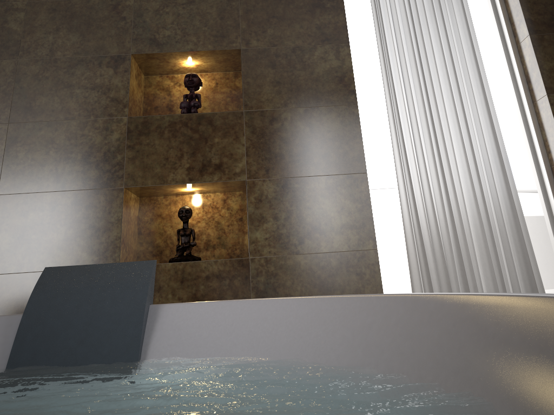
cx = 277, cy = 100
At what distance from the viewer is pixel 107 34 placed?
2532 millimetres

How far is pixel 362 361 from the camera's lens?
884mm

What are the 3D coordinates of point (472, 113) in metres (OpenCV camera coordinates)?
(1.00, 0.07, 2.39)

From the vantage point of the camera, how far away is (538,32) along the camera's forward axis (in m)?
2.59

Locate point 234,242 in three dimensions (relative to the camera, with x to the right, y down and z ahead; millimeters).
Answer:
(-220, 742, 2427)

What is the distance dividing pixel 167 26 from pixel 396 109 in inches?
51.2

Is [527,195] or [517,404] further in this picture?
[527,195]

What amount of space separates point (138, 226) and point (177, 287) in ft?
1.62

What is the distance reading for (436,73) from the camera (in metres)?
2.44

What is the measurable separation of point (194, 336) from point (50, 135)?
1.52 m

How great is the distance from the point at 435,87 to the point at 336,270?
1.05 m

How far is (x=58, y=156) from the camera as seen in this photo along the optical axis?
228 cm

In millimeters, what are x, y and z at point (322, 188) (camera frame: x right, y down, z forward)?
(220, 428, 2250)

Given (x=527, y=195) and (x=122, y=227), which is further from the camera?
(x=527, y=195)

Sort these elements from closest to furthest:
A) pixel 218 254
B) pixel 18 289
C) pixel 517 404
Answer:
pixel 517 404 → pixel 18 289 → pixel 218 254

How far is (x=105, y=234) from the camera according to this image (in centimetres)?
215

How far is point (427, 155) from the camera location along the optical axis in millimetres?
2270

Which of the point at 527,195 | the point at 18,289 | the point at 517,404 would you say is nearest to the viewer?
the point at 517,404

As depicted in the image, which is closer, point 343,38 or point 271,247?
point 271,247

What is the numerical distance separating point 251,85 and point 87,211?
1.00 m

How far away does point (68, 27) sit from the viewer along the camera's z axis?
8.34ft

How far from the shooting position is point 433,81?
96.5 inches

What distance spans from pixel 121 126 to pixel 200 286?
2.84 ft
